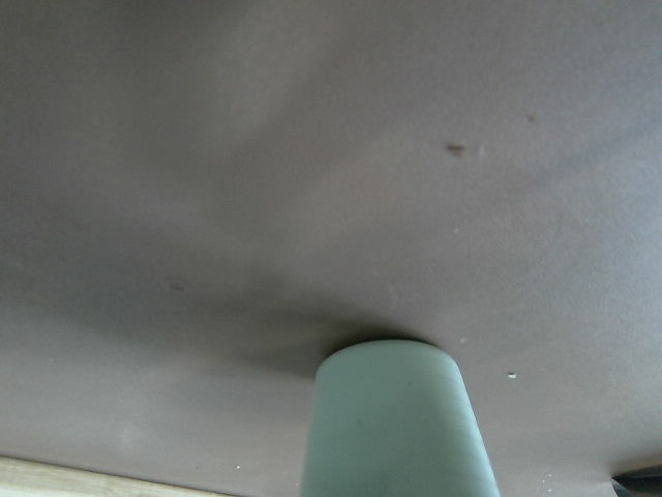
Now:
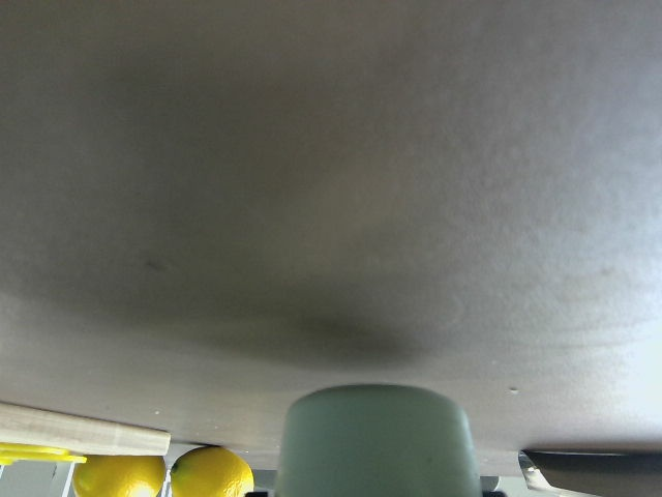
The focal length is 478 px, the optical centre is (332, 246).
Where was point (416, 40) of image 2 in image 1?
[235, 116]
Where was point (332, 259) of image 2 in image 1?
[278, 258]
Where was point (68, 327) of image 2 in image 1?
[141, 363]
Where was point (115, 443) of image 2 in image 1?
out of view
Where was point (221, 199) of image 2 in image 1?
[192, 226]
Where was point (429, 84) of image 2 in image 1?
[255, 134]
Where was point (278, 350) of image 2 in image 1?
[294, 360]
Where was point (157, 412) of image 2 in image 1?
[239, 468]
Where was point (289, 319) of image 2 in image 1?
[282, 322]
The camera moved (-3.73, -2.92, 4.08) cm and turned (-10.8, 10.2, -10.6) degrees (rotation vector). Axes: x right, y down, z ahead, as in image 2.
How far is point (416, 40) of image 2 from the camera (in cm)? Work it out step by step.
In image 1: (235, 116)
Lens distortion: small
Corrected for the turn = (235, 116) rotated by (10.8, -10.2, 10.6) degrees = (169, -24)
Disparity in x = 169 − 416 = -247 px
Pixels from centre = 169 − 332 = -163 px
Depth = (focal length × move right − pixels from centre × move ahead) / disparity = (478 × (-3.73) − (-163) × 4.08) / (-247) = (-1782.94 − (-665.04)) / (-247) = -1117.9 / (-247) = 4.5 cm
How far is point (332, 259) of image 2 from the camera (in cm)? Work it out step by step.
In image 1: (278, 258)
Lens distortion: small
Corrected for the turn = (278, 258) rotated by (10.8, -10.2, 10.6) degrees = (195, 147)
Disparity in x = 195 − 332 = -137 px
Pixels from centre = 195 − 332 = -137 px
Depth = (focal length × move right − pixels from centre × move ahead) / disparity = (478 × (-3.73) − (-137) × 4.08) / (-137) = (-1782.94 − (-558.96)) / (-137) = -1223.98 / (-137) = 8.9 cm
